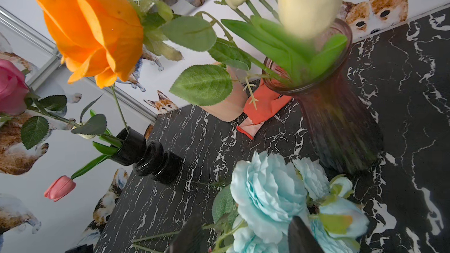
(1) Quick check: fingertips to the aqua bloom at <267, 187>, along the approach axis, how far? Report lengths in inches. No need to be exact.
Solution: about 3 inches
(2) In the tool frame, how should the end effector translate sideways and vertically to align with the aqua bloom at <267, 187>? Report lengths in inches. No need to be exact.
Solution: right by 1 inch and down by 2 inches
